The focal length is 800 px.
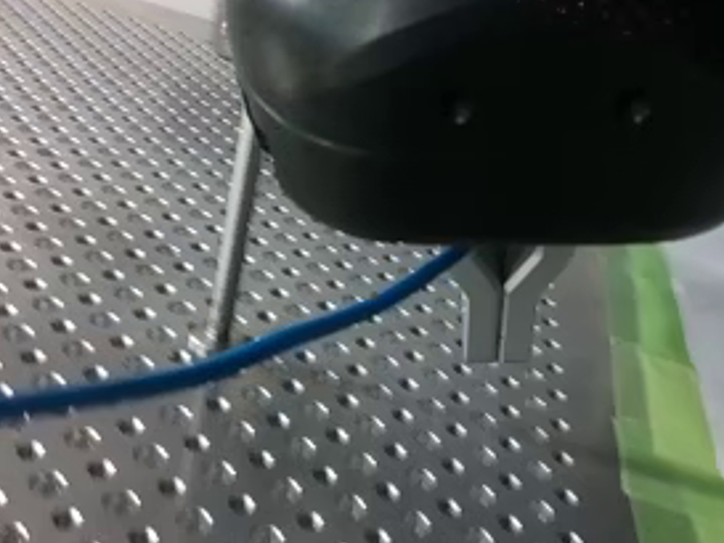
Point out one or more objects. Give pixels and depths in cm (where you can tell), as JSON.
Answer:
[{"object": "blue cable", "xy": [133, 382]}, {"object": "thin post", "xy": [234, 231], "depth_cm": 26.7}]

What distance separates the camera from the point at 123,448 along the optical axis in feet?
0.789

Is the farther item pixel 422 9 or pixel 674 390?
pixel 674 390

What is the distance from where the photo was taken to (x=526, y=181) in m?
0.084

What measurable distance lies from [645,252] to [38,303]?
337 mm

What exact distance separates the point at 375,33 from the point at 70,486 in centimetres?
18.6

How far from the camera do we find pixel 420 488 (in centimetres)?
25.1

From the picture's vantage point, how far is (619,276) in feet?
1.430

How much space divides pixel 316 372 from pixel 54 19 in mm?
419

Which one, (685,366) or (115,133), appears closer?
(685,366)

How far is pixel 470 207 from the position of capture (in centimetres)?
8.7

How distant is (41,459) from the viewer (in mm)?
231

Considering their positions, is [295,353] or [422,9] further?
[295,353]

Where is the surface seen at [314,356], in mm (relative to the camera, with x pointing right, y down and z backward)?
(-18, 32, -303)

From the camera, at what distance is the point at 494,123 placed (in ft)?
0.262

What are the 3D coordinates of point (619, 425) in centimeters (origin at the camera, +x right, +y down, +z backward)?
(10.1, 6.0, -30.6)

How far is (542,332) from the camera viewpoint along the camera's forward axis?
0.359 meters

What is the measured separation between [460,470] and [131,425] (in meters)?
0.105
